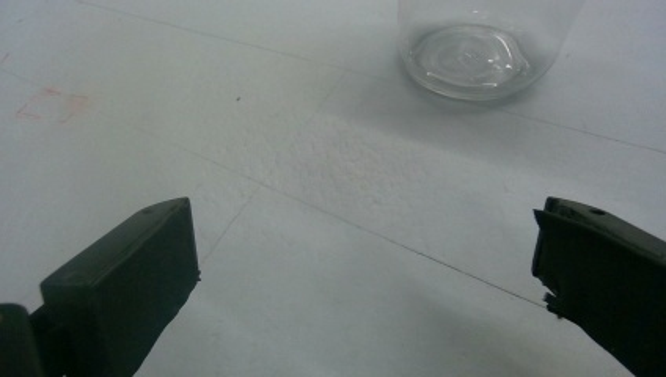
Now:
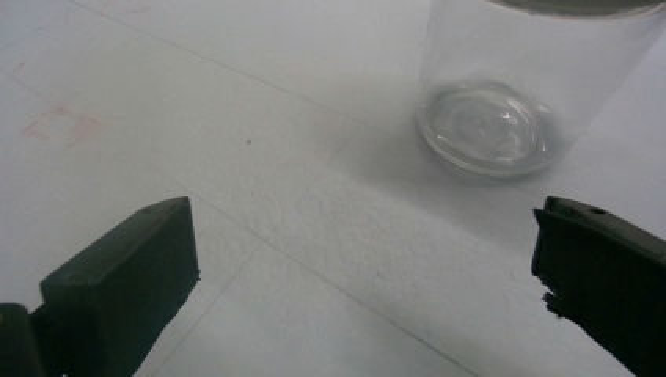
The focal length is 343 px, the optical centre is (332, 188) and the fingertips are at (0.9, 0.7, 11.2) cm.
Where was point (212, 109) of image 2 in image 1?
[200, 74]
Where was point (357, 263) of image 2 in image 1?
[353, 193]
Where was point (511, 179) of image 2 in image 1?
[497, 104]
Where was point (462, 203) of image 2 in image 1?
[452, 129]
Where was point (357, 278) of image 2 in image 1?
[354, 206]
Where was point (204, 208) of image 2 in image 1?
[200, 161]
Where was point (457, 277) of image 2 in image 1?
[452, 195]
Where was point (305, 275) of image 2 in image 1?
[304, 209]
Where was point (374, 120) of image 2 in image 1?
[359, 66]
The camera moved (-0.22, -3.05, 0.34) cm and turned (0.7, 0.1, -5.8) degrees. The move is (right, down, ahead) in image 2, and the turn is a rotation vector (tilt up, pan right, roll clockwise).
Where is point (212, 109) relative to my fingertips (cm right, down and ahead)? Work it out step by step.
Same point in image 1: (200, 74)
Lens distortion: small
Corrected for the turn = (200, 74) rotated by (-0.7, -0.1, 5.8) degrees = (212, 66)
Parallax in y = 66 - 109 = -43 px
Pixels from centre = 66 - 188 = -122 px
Depth = (focal length × move down - pixels from centre × move ahead) / parallax = (343 × (-3.05) - (-122) × 0.34) / (-43) = (-1046.15 - (-41.48)) / (-43) = -1004.67 / (-43) = 23.4 cm
Right of the camera = (x - centre x) × depth / focal length = (212 - 332) × 23.4 / 343 = -8.2 cm
Down from the camera = (y - centre y) × depth / focal length = (109 - 188) × 23.4 / 343 = -5.4 cm
From the fingertips = (right, down, depth) - fingertips = (-8.2, -5.4, 23.4) - (0.9, 0.7, 11.2) = (-9.1, -6.1, 12.2) cm
Between the fingers? no
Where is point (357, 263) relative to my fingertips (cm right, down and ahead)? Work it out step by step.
Same point in image 1: (353, 193)
Lens distortion: small
Corrected for the turn = (353, 193) rotated by (-0.7, -0.1, 5.8) degrees = (352, 199)
Parallax in y = 199 - 263 = -64 px
Pixels from centre = 199 - 188 = 11 px
Depth = (focal length × move down - pixels from centre × move ahead) / parallax = (343 × (-3.05) - 11 × 0.34) / (-64) = (-1046.15 - 3.74) / (-64) = -1049.89 / (-64) = 16.4 cm
Right of the camera = (x - centre x) × depth / focal length = (357 - 332) × 16.4 / 343 = 1.2 cm
Down from the camera = (y - centre y) × depth / focal length = (263 - 188) × 16.4 / 343 = 3.6 cm
From the fingertips = (right, down, depth) - fingertips = (1.2, 3.6, 16.4) - (0.9, 0.7, 11.2) = (0.3, 2.9, 5.2) cm
Between the fingers? no
